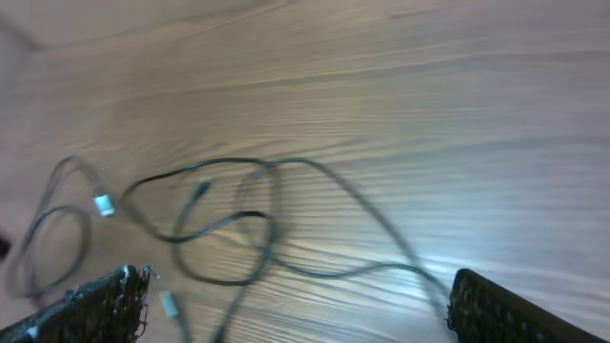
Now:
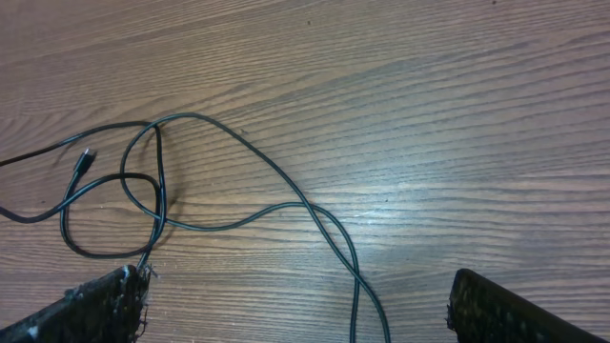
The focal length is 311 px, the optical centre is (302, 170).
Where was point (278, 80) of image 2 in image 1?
[395, 140]
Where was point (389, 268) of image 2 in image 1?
out of view
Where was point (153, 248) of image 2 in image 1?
[254, 282]
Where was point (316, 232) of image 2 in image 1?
[424, 300]
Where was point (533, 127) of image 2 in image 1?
out of view
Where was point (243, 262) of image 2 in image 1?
[341, 316]
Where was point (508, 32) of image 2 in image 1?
out of view
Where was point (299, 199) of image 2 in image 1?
[408, 262]
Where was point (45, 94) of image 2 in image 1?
[175, 123]
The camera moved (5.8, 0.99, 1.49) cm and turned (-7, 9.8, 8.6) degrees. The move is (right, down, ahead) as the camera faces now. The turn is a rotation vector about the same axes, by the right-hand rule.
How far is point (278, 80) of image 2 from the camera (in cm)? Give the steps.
In image 1: (395, 140)
Lens distortion: small
Corrected for the turn = (395, 140) rotated by (7, -9.8, -8.6) degrees = (333, 93)
Parallax in x = 333 − 278 = 55 px
Pixels from centre = 333 − 302 = 31 px
Depth = (focal length × move right − pixels from centre × move ahead) / parallax = (311 × 5.8 − 31 × 1.49) / 55 = (1803.8 − 46.19) / 55 = 1757.61 / 55 = 32.0 cm
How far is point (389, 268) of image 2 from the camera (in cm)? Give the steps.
In image 1: out of view, so can't triangulate
Depth by eye ≈ 25.6 cm
